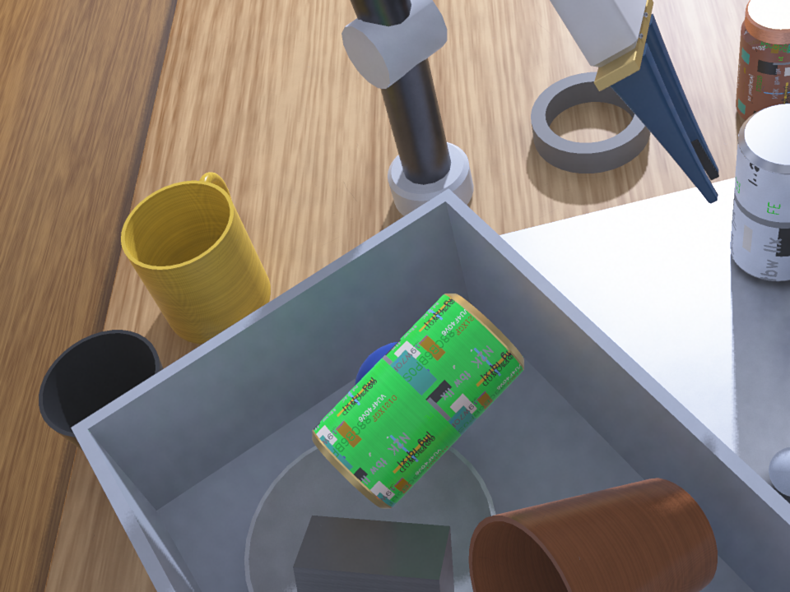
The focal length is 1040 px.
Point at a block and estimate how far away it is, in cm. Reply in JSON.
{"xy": [374, 557], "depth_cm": 59.7}
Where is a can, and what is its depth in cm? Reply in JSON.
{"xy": [418, 400], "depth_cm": 58.9}
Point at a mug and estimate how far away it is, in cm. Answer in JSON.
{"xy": [203, 279], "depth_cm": 78.7}
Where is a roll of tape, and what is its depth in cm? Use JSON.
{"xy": [580, 152], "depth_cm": 86.1}
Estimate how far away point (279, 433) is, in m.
0.773
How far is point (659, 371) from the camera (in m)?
0.744
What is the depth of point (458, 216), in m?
0.716
